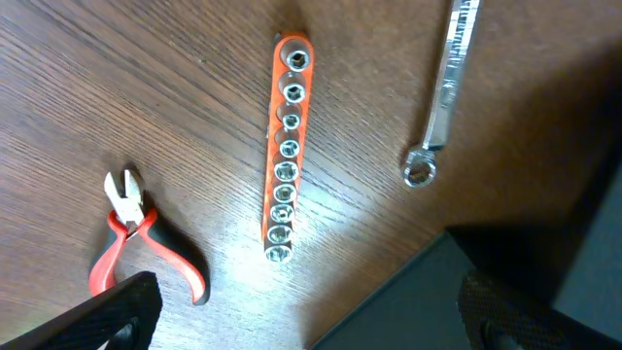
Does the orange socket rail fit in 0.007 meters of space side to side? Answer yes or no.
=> no
